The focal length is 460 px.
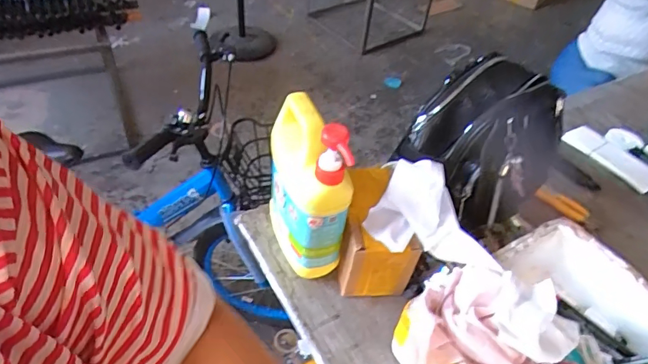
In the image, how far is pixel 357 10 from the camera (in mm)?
2479

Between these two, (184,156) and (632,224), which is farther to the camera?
(184,156)

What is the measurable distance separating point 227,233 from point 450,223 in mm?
673

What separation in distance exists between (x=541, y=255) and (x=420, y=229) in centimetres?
20.7

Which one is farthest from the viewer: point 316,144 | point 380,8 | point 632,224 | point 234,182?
point 380,8

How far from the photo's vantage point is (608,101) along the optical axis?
104.0cm

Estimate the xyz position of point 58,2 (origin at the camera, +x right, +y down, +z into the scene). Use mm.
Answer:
(-886, -600, 1511)

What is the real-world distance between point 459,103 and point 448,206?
14.0 cm

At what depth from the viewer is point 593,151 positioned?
0.889 metres

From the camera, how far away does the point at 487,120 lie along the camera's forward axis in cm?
58.4

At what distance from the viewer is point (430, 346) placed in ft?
1.535

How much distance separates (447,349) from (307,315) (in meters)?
0.186

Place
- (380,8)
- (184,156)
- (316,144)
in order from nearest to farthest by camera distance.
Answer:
(316,144)
(184,156)
(380,8)

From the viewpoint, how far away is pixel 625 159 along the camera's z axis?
88.3cm

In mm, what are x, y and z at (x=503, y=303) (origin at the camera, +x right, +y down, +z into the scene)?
(190, 129, 494)

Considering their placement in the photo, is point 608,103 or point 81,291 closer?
point 81,291

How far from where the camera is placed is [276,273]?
638 mm

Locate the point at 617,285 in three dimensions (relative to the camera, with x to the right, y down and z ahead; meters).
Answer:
(0.367, 0.130, 0.586)

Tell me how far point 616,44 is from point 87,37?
1.715 m

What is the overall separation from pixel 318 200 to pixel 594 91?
88.3 cm

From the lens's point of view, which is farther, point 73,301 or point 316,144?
point 316,144

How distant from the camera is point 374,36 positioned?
239.0cm

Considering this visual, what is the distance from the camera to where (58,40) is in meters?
1.433
